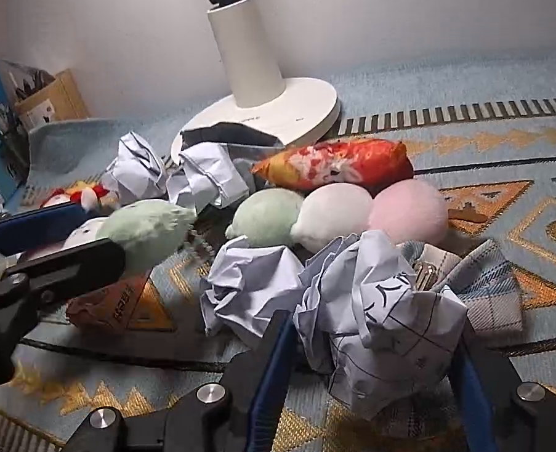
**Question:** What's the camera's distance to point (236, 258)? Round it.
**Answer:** Close to 15 cm.

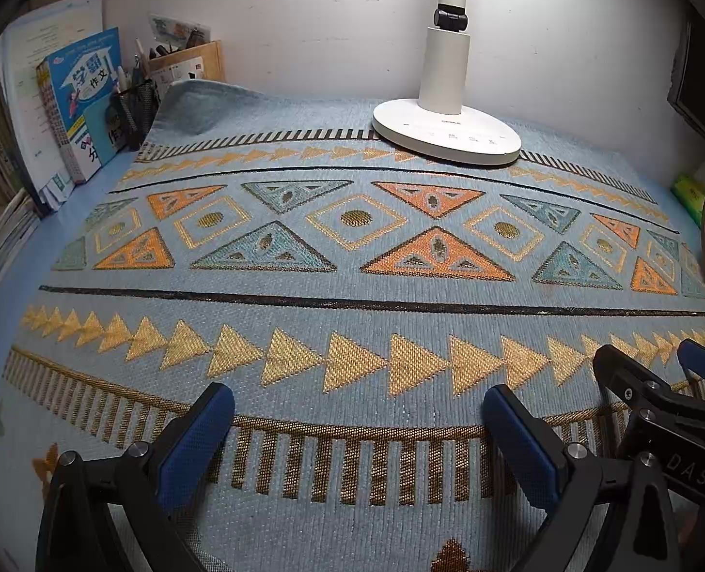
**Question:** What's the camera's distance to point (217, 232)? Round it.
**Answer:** Close to 17 cm.

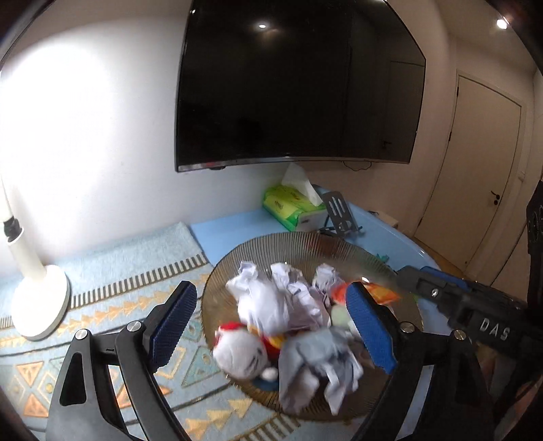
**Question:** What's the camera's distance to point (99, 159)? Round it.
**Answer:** Close to 24 cm.

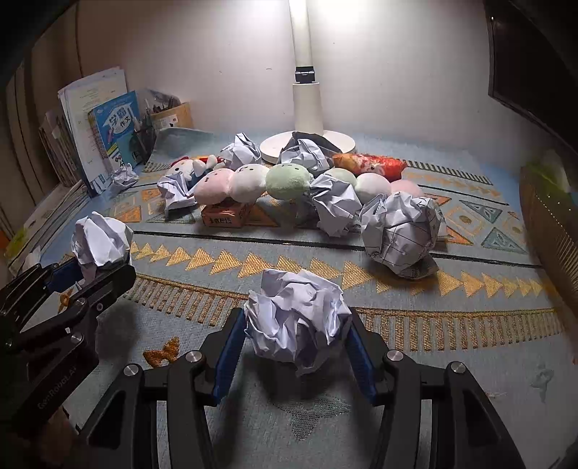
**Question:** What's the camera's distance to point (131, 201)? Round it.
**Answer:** Close to 30 cm.

